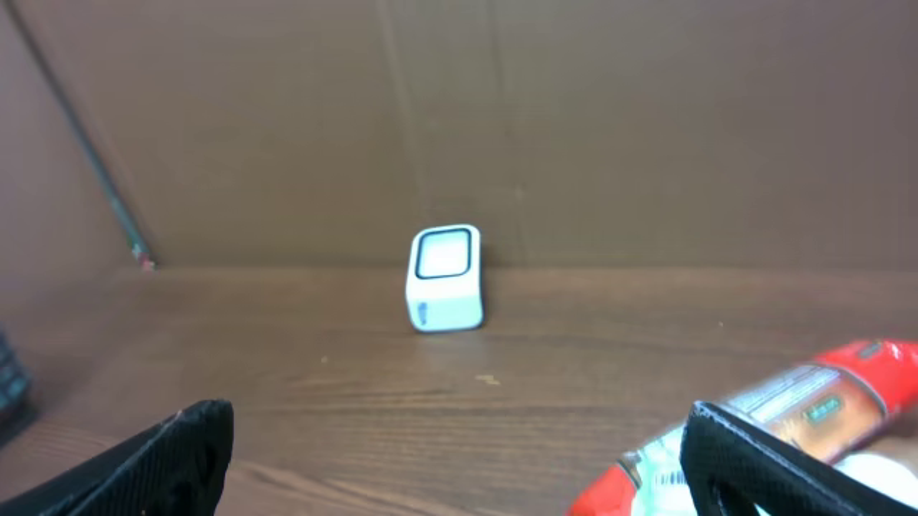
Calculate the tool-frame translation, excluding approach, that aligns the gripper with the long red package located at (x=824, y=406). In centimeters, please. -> right 25.3 cm; down 15.5 cm
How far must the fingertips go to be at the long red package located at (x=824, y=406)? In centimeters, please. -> 34.5 cm
